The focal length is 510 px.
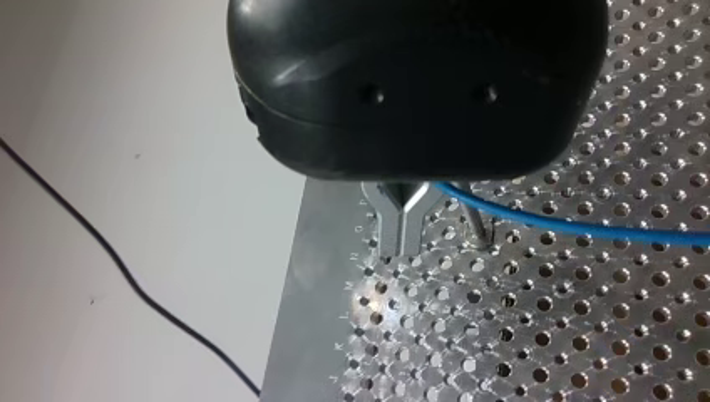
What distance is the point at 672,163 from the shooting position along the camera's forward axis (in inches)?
11.95

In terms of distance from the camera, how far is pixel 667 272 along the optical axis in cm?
28.7

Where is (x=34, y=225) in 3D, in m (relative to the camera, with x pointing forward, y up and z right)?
(1.367, -0.023, -0.874)

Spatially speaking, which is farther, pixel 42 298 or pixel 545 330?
pixel 42 298

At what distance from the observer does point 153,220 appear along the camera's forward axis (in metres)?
1.390

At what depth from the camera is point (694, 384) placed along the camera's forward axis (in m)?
0.267

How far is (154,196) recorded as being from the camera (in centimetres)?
141.0

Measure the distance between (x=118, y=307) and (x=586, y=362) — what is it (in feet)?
3.764

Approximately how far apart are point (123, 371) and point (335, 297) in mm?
980

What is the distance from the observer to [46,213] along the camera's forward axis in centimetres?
136.6

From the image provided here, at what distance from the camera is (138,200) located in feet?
4.675

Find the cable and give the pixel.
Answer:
[588, 226]

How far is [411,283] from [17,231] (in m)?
1.422

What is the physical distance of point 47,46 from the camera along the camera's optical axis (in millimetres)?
1762

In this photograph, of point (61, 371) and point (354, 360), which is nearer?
point (354, 360)

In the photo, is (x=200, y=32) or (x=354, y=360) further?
(x=200, y=32)

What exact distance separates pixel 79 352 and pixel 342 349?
1.095 meters

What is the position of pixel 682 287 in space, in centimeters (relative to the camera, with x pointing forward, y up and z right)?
(28.2, -3.9, 17.8)
